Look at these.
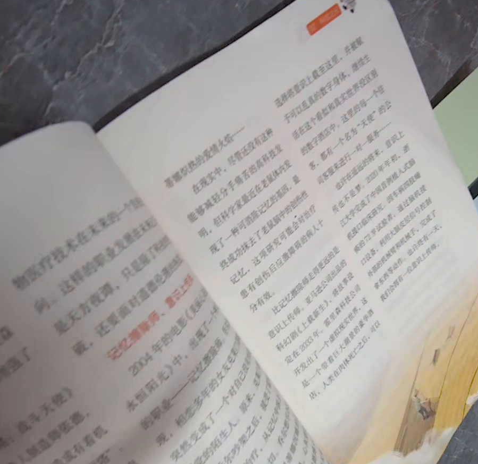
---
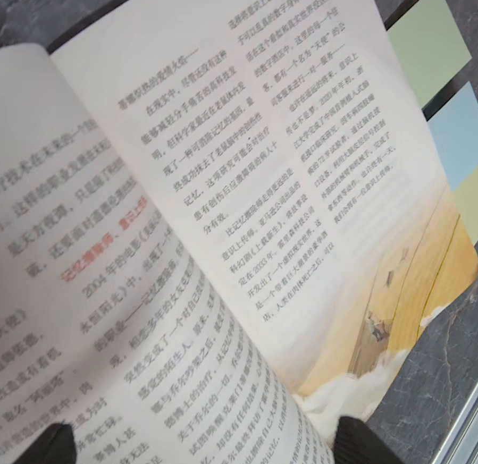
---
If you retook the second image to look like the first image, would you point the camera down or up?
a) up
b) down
a
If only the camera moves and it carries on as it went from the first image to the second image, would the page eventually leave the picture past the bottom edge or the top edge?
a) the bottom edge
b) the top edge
b
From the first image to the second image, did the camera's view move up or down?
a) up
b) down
b
